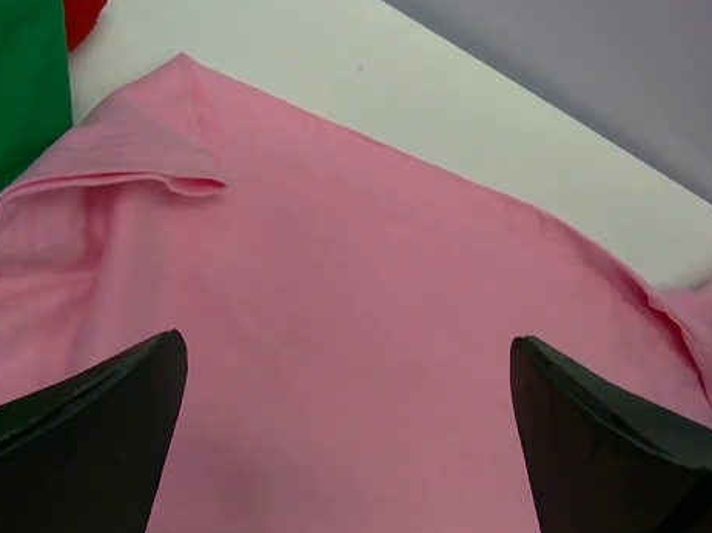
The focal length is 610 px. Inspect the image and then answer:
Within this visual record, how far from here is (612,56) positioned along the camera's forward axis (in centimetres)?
37.9

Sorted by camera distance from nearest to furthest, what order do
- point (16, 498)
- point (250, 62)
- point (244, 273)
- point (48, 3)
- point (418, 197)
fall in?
point (16, 498), point (48, 3), point (244, 273), point (250, 62), point (418, 197)

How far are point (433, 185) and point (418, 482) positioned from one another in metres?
0.162

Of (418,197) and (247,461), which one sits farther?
(418,197)

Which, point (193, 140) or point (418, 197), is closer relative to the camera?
point (193, 140)

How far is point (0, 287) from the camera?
23.9cm

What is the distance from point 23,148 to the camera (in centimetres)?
23.0

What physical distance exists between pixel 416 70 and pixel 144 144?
18.0 centimetres

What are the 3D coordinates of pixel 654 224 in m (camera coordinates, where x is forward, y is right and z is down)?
(0.433, 0.216, -0.031)

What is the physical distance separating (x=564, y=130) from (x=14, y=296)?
345 mm

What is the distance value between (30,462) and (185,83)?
0.241 meters

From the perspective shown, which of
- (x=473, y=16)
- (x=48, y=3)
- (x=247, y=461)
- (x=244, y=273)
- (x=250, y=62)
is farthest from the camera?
(x=473, y=16)

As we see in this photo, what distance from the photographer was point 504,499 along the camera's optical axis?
1.038ft

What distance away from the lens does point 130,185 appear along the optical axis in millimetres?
269

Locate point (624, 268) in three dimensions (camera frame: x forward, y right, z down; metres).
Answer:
(0.383, 0.173, 0.002)

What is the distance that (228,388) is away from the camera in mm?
268

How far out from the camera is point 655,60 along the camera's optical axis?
373 mm

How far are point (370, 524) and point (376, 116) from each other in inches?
8.45

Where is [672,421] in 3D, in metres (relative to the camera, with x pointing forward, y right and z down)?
(0.089, 0.048, 0.023)

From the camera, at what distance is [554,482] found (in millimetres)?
112

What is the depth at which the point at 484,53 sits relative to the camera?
39.8 centimetres

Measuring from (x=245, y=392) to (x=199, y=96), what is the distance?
0.471 ft

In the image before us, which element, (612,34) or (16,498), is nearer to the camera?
(16,498)
